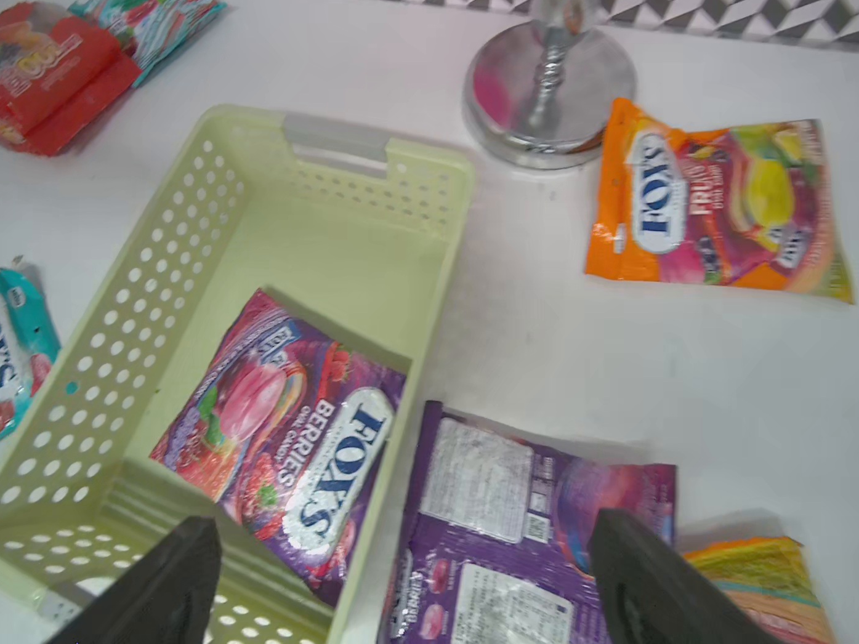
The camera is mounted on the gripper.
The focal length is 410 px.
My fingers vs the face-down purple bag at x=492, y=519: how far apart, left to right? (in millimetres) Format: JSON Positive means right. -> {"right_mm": 62}
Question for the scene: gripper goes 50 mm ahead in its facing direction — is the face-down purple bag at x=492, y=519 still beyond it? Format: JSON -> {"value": true}
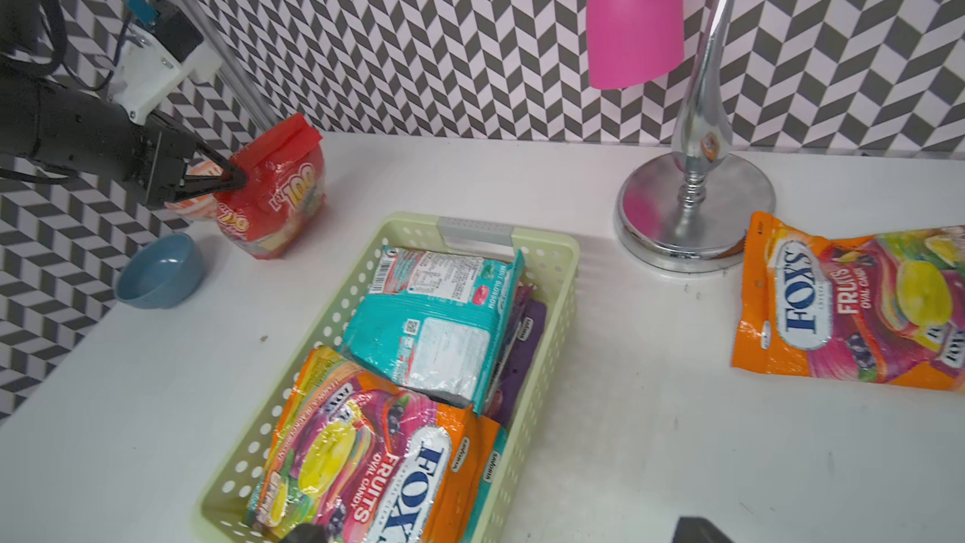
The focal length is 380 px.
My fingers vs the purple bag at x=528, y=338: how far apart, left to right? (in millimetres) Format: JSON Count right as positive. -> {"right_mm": 46}
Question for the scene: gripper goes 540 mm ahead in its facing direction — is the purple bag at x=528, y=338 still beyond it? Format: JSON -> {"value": false}
